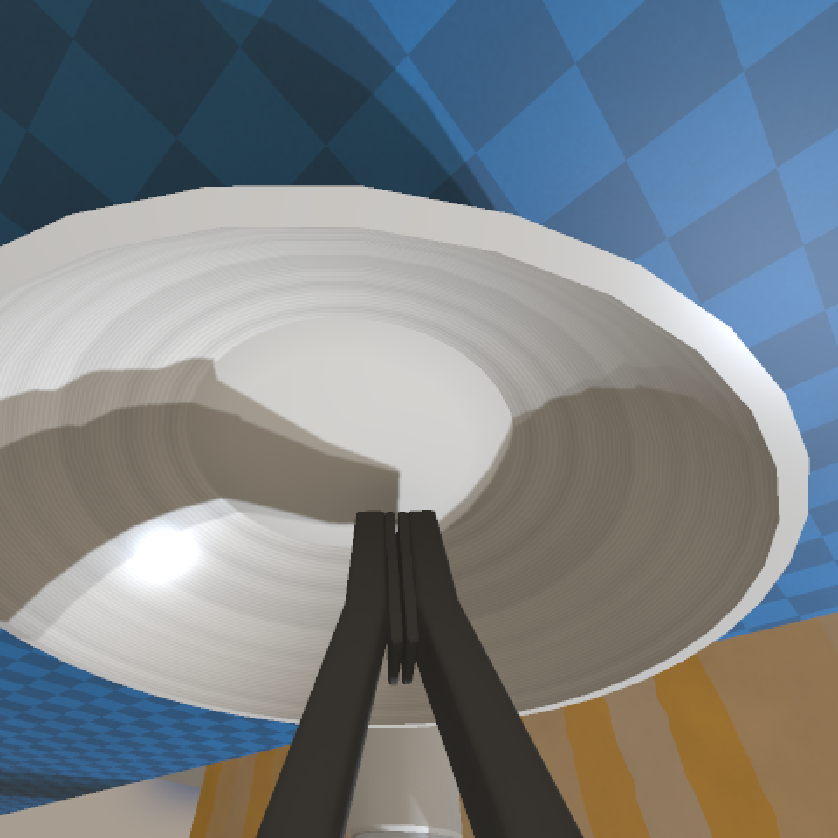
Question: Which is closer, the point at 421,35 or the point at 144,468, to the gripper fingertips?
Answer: the point at 144,468

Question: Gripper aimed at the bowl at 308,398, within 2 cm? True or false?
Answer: false

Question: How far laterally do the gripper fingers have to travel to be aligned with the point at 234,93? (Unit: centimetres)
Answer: 2.3 cm to the left

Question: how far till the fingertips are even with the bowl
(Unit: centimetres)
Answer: roughly 1.0 cm

